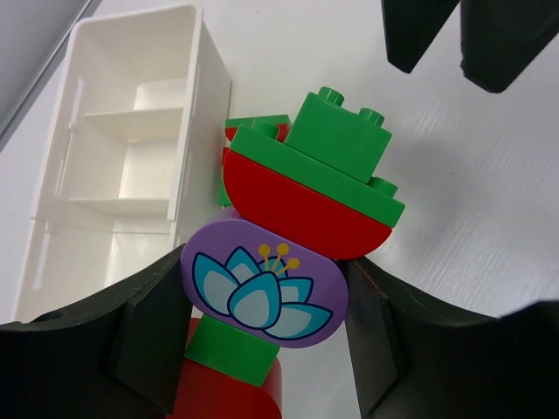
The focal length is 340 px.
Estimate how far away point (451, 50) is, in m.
0.33
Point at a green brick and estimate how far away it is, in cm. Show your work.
Location: (220, 346)
Opposite edges: (193, 335), (269, 368)
Apparent size = √((269 − 193)² + (368 − 335)²) = 83 px
Physical size ≈ 3.2 cm
Depth = focal length × physical size / apparent size = 340 × 3.2 / 83 = 13.1 cm
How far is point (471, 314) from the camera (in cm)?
7.4
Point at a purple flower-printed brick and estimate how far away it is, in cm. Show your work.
Location: (251, 278)
Opposite edges: (187, 243), (339, 324)
Apparent size = √((339 − 187)² + (324 − 243)²) = 172 px
Physical size ≈ 6.2 cm
Depth = focal length × physical size / apparent size = 340 × 6.2 / 172 = 12.3 cm
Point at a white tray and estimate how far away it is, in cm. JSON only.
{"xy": [131, 172], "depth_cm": 38.7}
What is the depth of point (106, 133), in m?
0.36
